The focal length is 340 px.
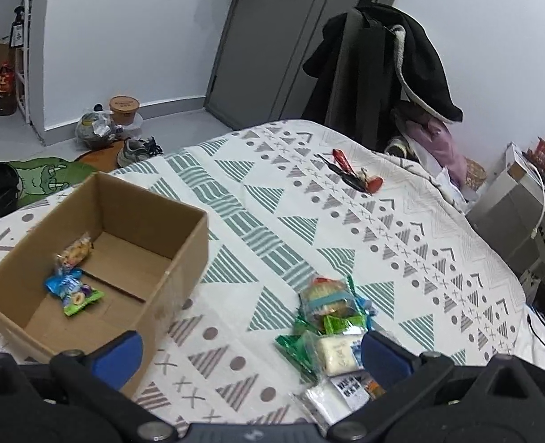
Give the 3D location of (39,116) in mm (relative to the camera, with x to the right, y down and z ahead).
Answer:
(-980, -480, 1122)

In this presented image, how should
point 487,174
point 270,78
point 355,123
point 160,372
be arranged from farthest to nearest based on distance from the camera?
point 270,78
point 487,174
point 355,123
point 160,372

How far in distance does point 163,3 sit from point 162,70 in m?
0.350

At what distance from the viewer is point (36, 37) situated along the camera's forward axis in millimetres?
911

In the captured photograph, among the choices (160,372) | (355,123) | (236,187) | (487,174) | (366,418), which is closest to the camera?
(366,418)

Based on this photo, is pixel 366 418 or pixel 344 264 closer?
pixel 366 418

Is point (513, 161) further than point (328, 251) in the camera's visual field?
Yes

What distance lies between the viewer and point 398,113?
0.974 m

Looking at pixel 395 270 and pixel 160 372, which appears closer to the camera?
pixel 160 372

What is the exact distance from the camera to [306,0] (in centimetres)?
120.1

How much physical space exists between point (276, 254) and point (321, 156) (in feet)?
1.100

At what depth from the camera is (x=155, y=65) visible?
1.375 m

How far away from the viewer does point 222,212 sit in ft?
1.641

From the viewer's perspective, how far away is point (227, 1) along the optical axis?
54.88 inches

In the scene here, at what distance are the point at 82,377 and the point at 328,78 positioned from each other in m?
1.019

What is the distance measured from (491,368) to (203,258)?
31.3 cm

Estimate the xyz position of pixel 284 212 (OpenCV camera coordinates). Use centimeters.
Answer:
(2.0, -1.4, 54.2)

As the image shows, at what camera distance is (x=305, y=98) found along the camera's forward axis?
1398 millimetres

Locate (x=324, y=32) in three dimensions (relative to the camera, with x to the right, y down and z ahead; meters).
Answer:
(0.179, -0.634, 0.980)

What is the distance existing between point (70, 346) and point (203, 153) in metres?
0.413

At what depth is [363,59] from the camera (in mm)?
775

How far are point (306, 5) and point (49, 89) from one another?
3.635 feet

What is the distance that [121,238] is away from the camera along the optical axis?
1.300ft
